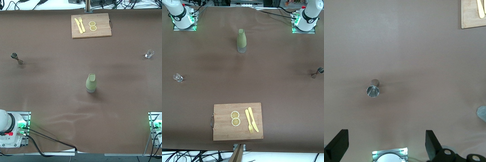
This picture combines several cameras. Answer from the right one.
Query: In the wrist image, what vertical offset does the small metal jigger at [373, 88] have from the end effector's pointing axis (centimetres)? Leave out the unit. Positive means down.
Result: -0.8
Query: On which side, left or right, of the fingers is the small metal jigger at [373, 88]?
Result: left
